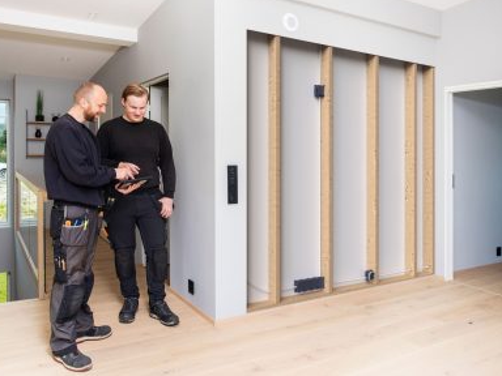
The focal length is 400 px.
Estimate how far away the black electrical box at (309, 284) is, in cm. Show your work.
Edge pixels: (293, 287), (324, 282)
Physical size ≈ 25.7 cm
Size in pixels = √((324 - 293)² + (287 - 282)²) = 31 px
Depth = focal length · physical size / size in pixels = 400 · 25.7 / 31 = 331.6 cm
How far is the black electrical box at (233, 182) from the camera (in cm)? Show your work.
Edge pixels: (232, 164), (232, 204)
Physical size ≈ 28.0 cm
Size in pixels = 204 - 164 = 40 px
Depth = focal length · physical size / size in pixels = 400 · 28.0 / 40 = 280.0 cm
